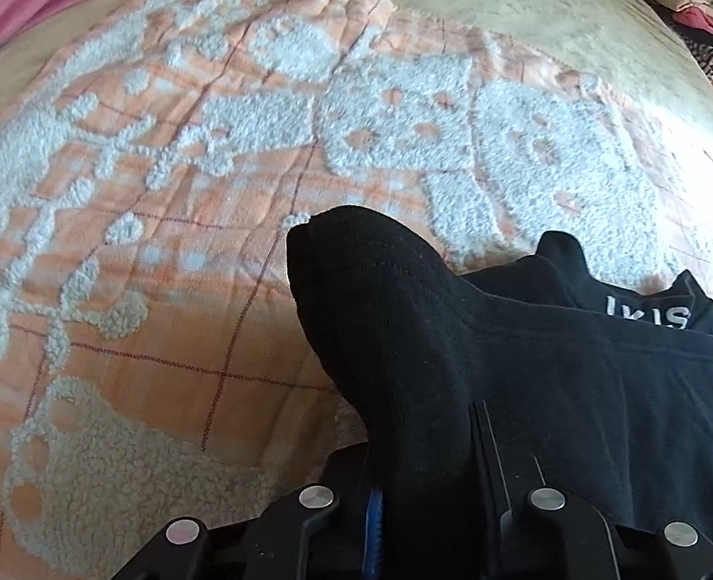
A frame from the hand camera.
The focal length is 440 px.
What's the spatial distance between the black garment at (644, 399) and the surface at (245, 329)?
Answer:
Straight-line distance, the black garment at (644, 399) to the surface at (245, 329): 0.181 metres.
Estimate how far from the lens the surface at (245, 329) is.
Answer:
The surface at (245, 329) has a depth from the camera of 0.172 metres.
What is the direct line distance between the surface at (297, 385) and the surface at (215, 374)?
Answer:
Straight-line distance, the surface at (297, 385) to the surface at (215, 374): 0.032 metres.
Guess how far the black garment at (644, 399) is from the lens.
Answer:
The black garment at (644, 399) is at a depth of 0.168 metres.
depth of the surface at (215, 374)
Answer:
The depth at the surface at (215, 374) is 0.160 metres.
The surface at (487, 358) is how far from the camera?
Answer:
The surface at (487, 358) has a depth from the camera of 0.151 metres.
